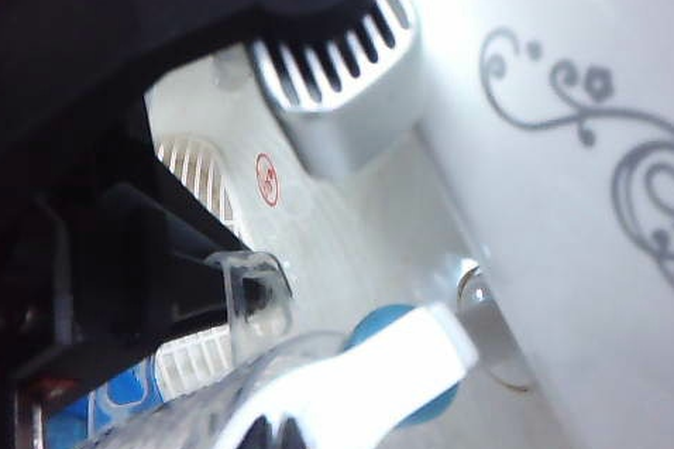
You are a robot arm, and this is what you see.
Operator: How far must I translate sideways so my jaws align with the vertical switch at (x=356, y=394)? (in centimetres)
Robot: 1.3 centimetres to the right, more or less.
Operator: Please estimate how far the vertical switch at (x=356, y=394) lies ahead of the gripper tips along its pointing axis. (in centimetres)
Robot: That'd be 1.0 centimetres.
